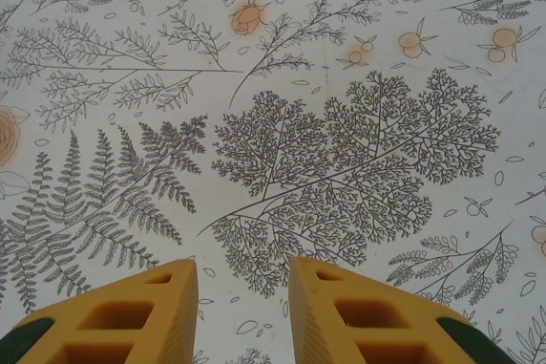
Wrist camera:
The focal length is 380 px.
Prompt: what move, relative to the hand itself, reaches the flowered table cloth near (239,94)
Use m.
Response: left 0.002 m, up 0.002 m, forward 0.134 m

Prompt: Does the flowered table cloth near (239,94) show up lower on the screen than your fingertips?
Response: no

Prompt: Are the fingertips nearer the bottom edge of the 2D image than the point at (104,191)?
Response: yes

